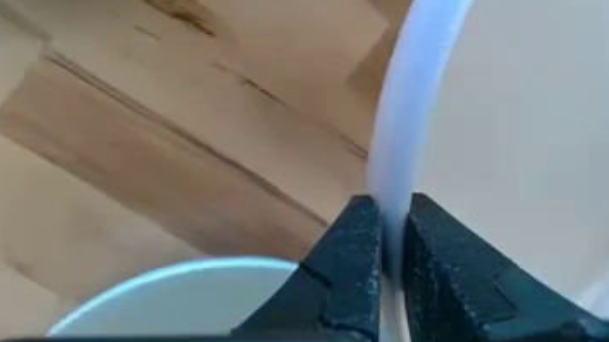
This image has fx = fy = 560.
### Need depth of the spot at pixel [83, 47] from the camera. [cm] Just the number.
21.6

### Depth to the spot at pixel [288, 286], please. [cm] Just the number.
7.1

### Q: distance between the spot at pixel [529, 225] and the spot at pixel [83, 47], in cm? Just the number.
17.3

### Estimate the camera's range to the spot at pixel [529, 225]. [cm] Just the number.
15.7

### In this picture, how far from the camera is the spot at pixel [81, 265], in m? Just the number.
0.252

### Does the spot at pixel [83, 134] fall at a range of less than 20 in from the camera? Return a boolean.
True

